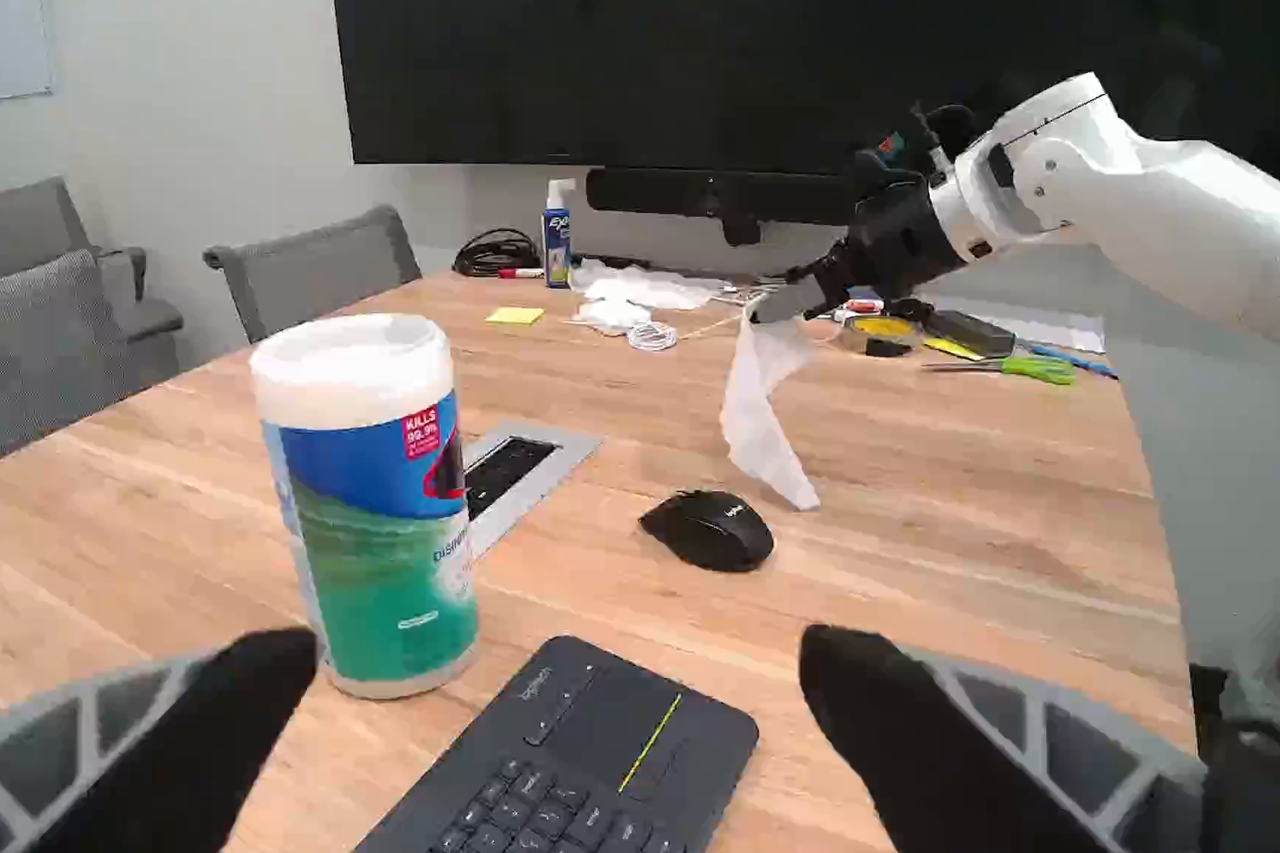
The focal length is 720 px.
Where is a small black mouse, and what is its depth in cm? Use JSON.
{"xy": [711, 530], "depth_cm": 53.3}
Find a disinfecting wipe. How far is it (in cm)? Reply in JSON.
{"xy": [354, 392], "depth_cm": 34.6}
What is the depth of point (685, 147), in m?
1.201
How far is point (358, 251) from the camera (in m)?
1.344
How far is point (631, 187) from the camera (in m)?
1.250
